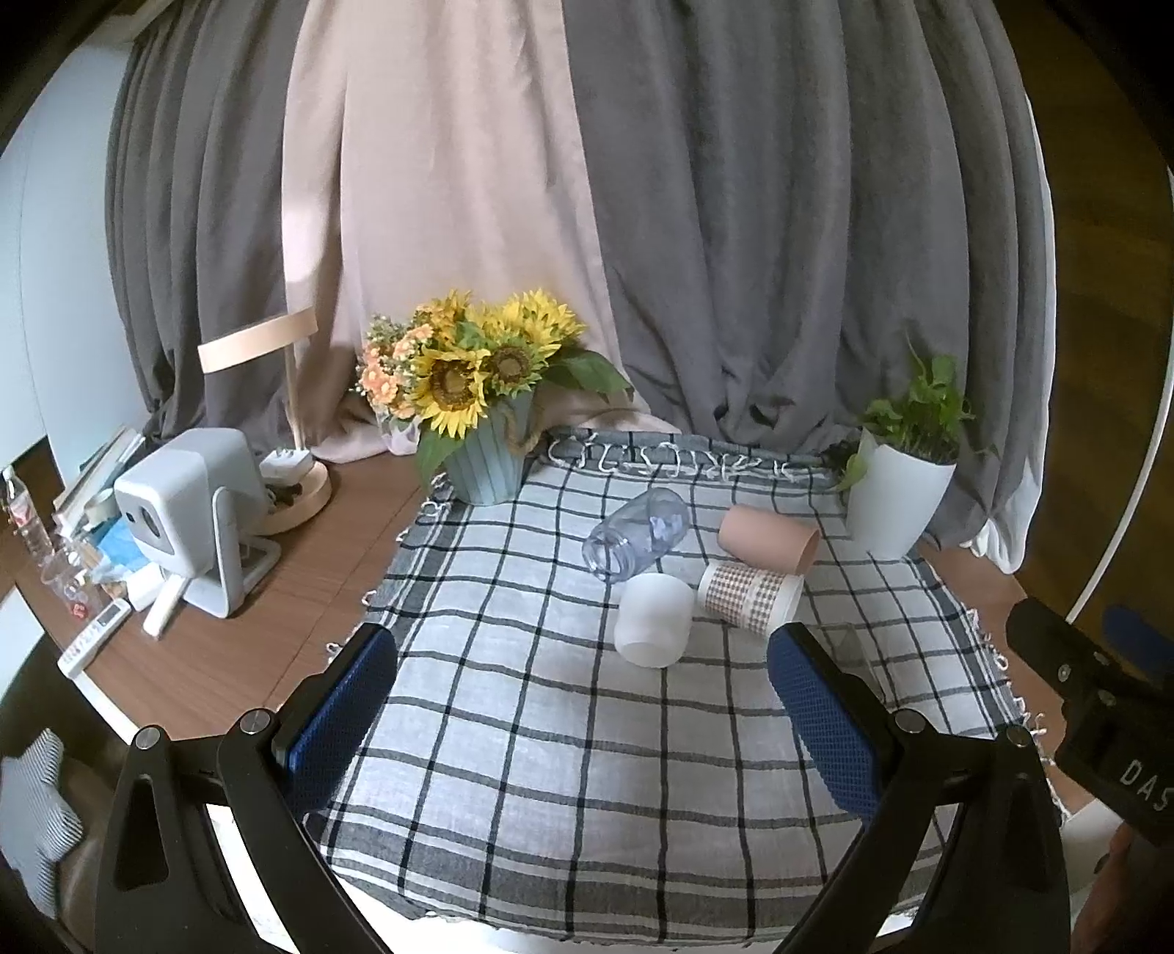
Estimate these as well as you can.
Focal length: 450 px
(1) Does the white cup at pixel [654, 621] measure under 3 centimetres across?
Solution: no
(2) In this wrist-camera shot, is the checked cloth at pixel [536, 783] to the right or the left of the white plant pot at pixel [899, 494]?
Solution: left
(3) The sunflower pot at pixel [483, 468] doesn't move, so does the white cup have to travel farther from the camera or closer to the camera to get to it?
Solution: farther
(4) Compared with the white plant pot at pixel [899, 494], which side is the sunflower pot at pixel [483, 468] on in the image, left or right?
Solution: left
